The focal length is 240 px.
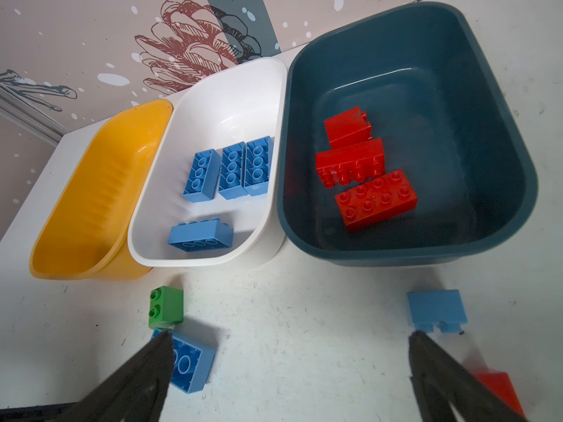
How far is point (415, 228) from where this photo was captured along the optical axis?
0.202 meters

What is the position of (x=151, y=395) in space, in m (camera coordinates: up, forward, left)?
(-0.059, 0.084, 0.044)

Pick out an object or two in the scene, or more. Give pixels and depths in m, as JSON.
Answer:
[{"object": "teal container", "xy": [407, 252], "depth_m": 0.139}, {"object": "white container", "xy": [207, 261], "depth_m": 0.195}, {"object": "yellow container", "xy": [75, 218], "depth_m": 0.349}]

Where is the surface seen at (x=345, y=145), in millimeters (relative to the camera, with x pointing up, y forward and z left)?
(63, 240, -67)

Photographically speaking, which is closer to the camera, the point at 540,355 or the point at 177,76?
the point at 540,355

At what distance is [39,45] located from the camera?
47.5 cm

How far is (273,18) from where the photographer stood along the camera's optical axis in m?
0.398

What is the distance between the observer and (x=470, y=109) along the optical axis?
7.34 inches

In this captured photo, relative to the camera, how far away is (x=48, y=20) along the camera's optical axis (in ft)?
1.433

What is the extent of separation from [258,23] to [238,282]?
40.4 centimetres

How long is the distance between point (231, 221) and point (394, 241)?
0.584 ft

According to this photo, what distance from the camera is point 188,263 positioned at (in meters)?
0.201

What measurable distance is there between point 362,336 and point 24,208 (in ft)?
2.310

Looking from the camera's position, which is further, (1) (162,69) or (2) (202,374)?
(1) (162,69)

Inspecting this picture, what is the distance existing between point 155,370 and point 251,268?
0.549 ft

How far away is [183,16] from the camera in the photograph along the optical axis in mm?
411

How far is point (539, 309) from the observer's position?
0.153m
